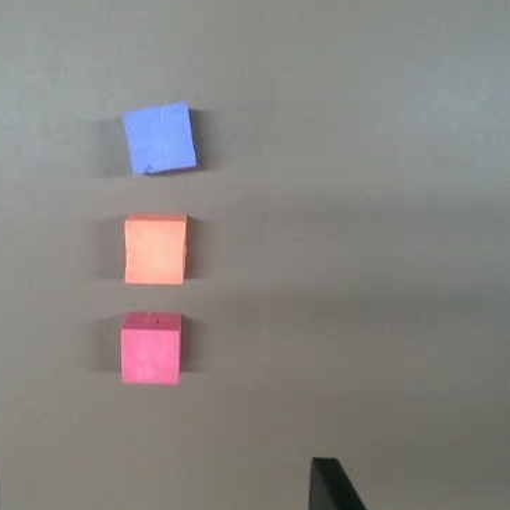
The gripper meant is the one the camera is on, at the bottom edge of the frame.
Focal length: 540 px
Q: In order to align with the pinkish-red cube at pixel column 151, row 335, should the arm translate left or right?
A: left
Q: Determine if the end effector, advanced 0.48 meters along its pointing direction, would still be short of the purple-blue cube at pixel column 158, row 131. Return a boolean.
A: false
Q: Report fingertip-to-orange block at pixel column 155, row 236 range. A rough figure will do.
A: 0.38 meters
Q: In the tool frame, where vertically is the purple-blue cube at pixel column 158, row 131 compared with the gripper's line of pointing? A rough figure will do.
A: 0.18 meters up
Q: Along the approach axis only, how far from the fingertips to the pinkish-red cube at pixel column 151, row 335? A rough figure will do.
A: 0.39 meters
